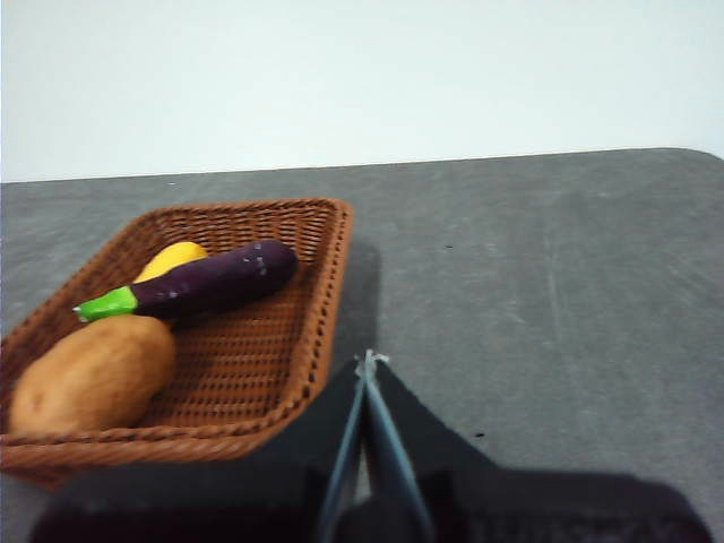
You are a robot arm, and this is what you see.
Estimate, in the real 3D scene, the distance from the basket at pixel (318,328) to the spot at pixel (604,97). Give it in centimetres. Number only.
59.8
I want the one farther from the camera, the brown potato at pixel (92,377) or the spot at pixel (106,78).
spot at pixel (106,78)
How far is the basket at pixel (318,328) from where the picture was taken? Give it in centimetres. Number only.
29.2
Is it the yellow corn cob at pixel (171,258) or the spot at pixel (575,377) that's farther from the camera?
yellow corn cob at pixel (171,258)
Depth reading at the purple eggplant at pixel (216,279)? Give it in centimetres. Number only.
36.3
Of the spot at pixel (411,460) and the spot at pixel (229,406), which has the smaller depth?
spot at pixel (411,460)
